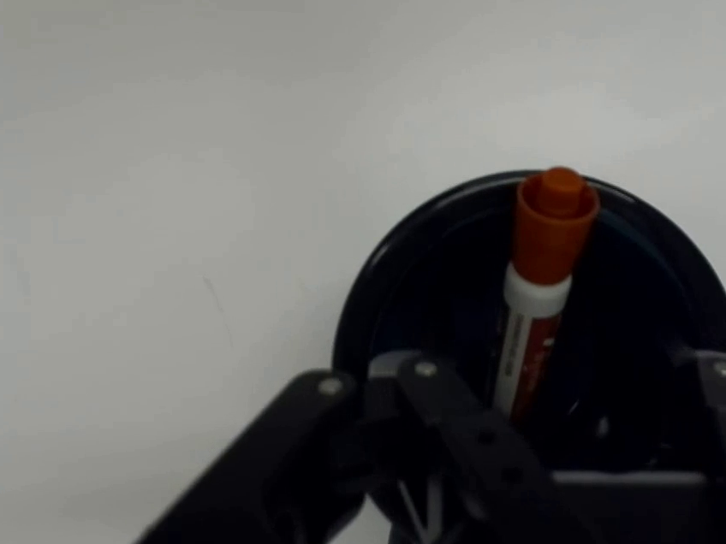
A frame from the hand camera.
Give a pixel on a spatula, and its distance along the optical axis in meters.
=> spatula not visible
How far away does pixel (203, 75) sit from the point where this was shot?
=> approximately 0.249 meters
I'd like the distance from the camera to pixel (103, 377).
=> approximately 0.250 meters
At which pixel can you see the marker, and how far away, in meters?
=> (543, 256), 0.137 meters
